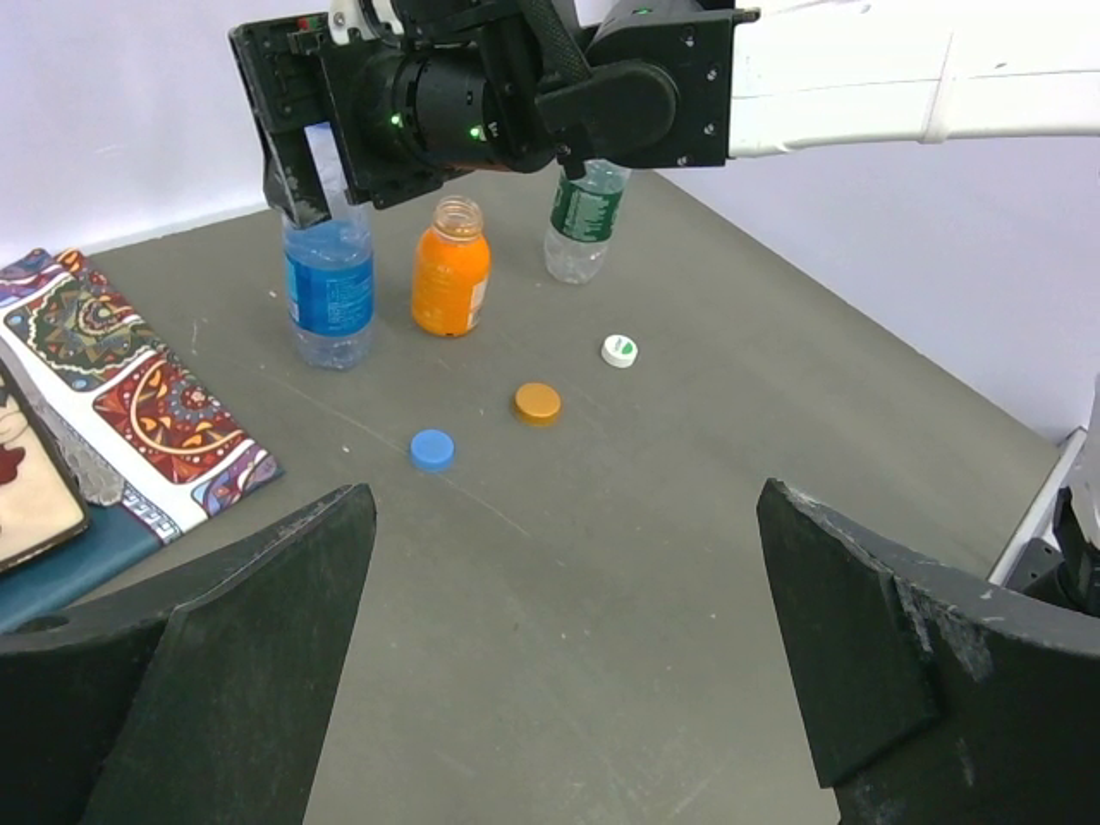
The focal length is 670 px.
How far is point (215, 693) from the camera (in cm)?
8.4
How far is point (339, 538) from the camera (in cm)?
12.8
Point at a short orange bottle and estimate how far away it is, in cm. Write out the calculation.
Location: (452, 253)
Opposite edges: (439, 334), (466, 198)
Apparent span = sqrt((466 - 439)^2 + (334 - 198)^2) = 139 px
Physical span ≈ 12.0 cm
Depth = focal length * physical span / apparent span = 670 * 12.0 / 139 = 57.8 cm
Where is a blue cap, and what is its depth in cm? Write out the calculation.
Location: (433, 447)
Opposite edges: (409, 451), (454, 451)
Apparent span = 454 - 409 = 45 px
Physical span ≈ 3.3 cm
Depth = focal length * physical span / apparent span = 670 * 3.3 / 45 = 49.1 cm
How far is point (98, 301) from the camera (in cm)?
52.8
